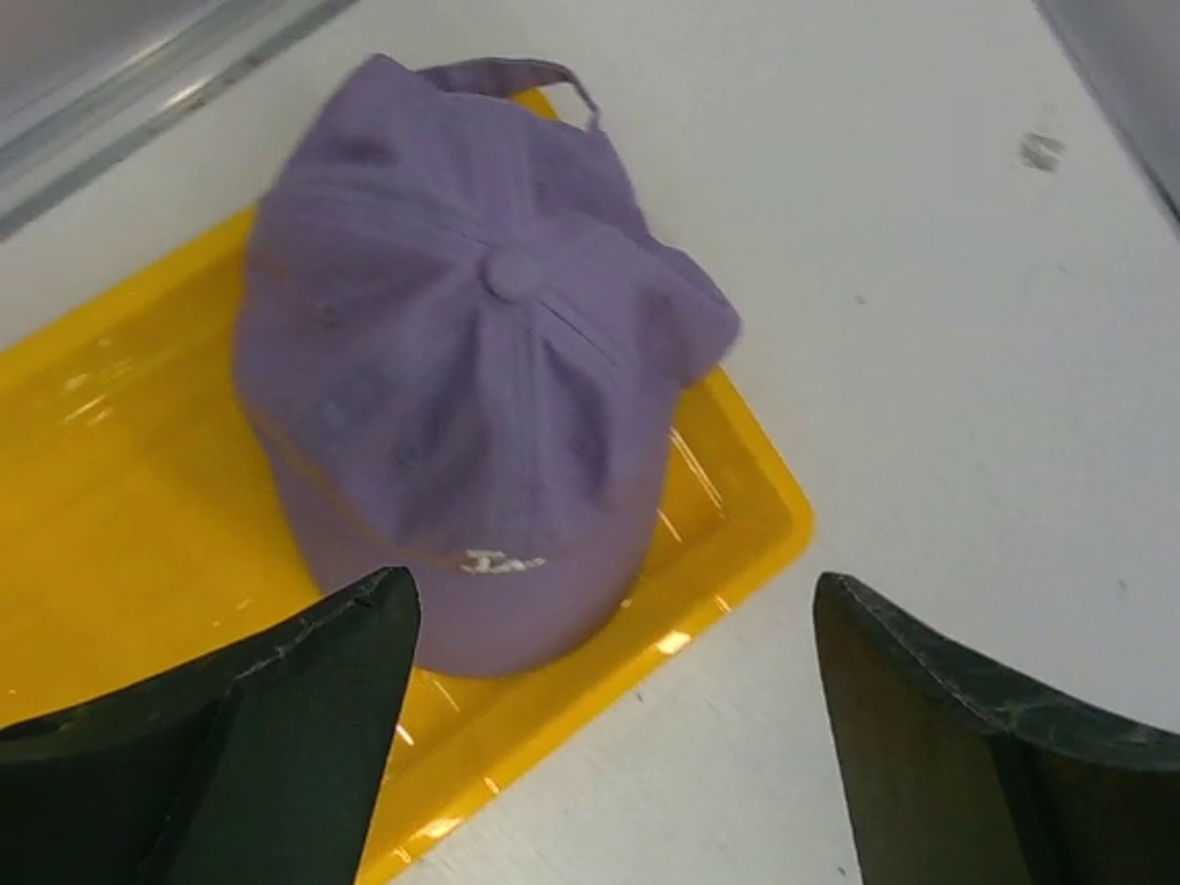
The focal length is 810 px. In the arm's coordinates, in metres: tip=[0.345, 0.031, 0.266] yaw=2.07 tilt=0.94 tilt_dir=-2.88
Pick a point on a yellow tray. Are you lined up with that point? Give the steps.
Yellow tray: pixel (144, 534)
Where the gripper would land, going straight down: (507, 553)
Offset right in the image ≈ -0.143 m
Offset up in the image ≈ 0.004 m
Image right, in the arm's axes = (cos(yaw), sin(yaw)) = (cos(2.07), sin(2.07)) = (-0.479, 0.878)
Image up, in the arm's axes = (-sin(yaw), cos(yaw)) = (-0.878, -0.479)
Move = offset right × image right + offset up × image up = -0.143 × (-0.479, 0.878) + 0.004 × (-0.878, -0.479) = (0.065, -0.127) m
Goal = tip + move = (0.345, 0.031) + (0.065, -0.127) = (0.410, -0.096) m
Length of the move = √(0.065² + (-0.127)²) = 0.143 m
Lined up (within 0.02 m)? 0.143 ≥ 0.02, so no
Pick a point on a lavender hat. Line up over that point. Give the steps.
Lavender hat: pixel (473, 333)
Where the gripper would land, going straight down: (507, 553)
Offset right in the image ≈ -0.017 m
Offset up in the image ≈ 0.065 m
Image right, in the arm's axes = (cos(yaw), sin(yaw)) = (cos(2.07), sin(2.07)) = (-0.479, 0.878)
Image up, in the arm's axes = (-sin(yaw), cos(yaw)) = (-0.878, -0.479)
Move = offset right × image right + offset up × image up = -0.017 × (-0.479, 0.878) + 0.065 × (-0.878, -0.479) = (-0.049, -0.046) m
Goal = tip + move = (0.345, 0.031) + (-0.049, -0.046) = (0.296, -0.015) m
Length of the move = √((-0.049)² + (-0.046)²) = 0.067 m
Already lined up (within 0.02 m)? 0.067 ≥ 0.02, so no
